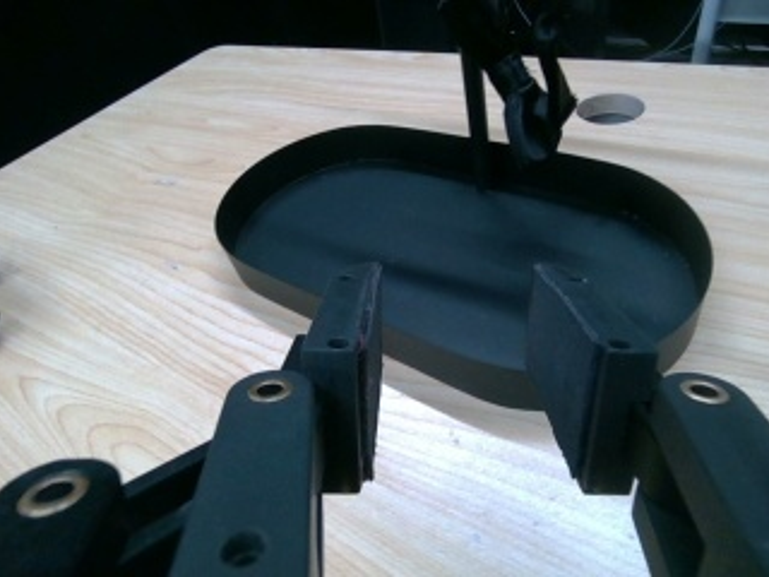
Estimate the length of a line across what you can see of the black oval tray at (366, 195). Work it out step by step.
True size ≈ 28.3 cm
Edges: (217, 227), (698, 307)
Size in the image = √((698 − 217)² + (307 − 227)²) = 488 px
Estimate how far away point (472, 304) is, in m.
0.275
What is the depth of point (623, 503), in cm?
19.3
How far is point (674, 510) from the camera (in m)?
0.068
